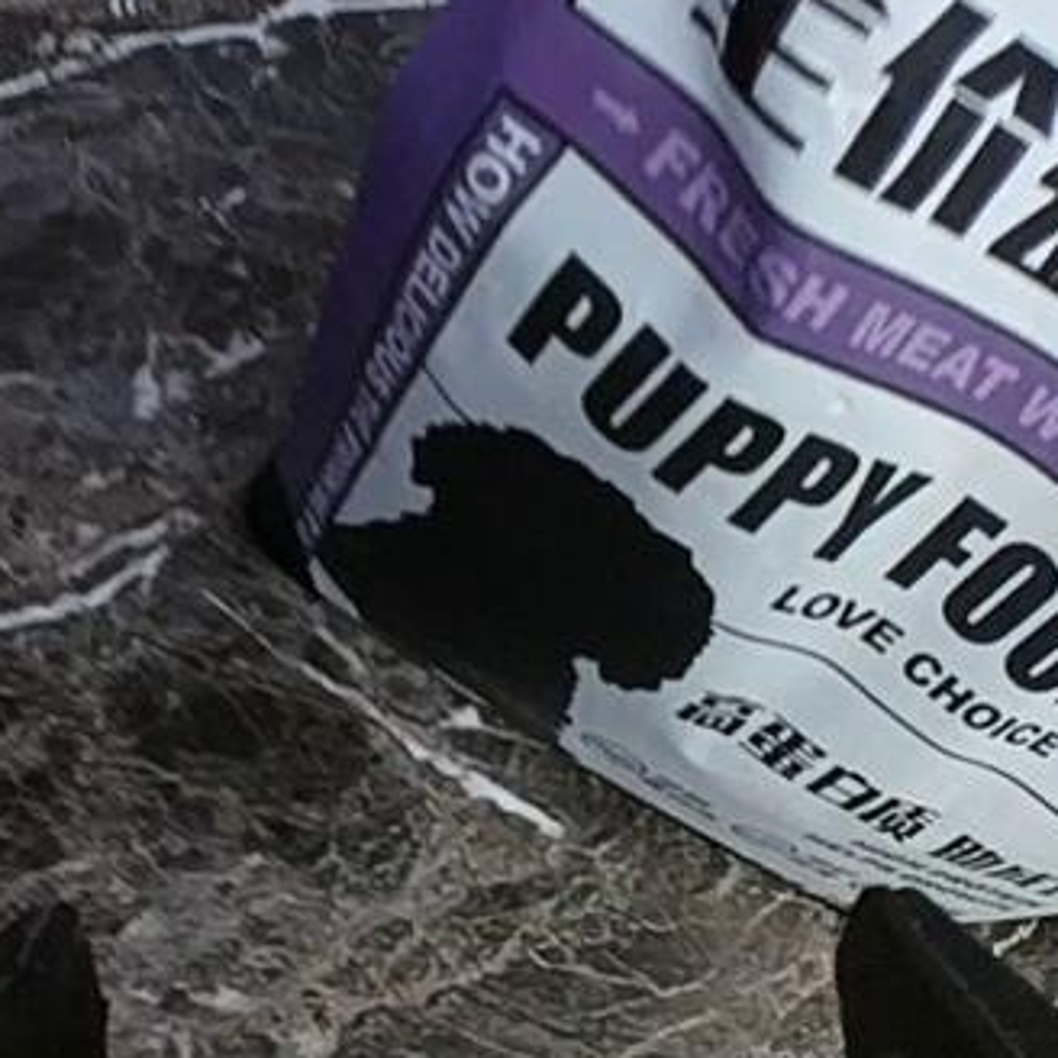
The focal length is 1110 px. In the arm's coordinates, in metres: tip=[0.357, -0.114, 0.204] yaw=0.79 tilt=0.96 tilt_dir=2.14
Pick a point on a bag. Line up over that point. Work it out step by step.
Bag: at (911, 359)
Going straight down, the gripper lands at: (256, 950)
Offset right in the picture: about 0.060 m
Offset up in the picture: about 0.071 m
Picture right, in the arm's axes = (cos(yaw), sin(yaw)) = (cos(0.79), sin(0.79)) = (0.704, 0.710)
Picture up, in the arm's axes = (-sin(yaw), cos(yaw)) = (-0.710, 0.704)
Move = offset right * picture right + offset up * picture up = 0.060 * (0.704, 0.710) + 0.071 * (-0.710, 0.704) = (-0.008, 0.093) m
Target = tip + move = (0.357, -0.114) + (-0.008, 0.093) = (0.349, -0.021) m
Length of the move = sqrt((-0.008)^2 + 0.093^2) = 0.093 m
Lined up before the move (within 0.02 m)? 0.093 >= 0.02, so no
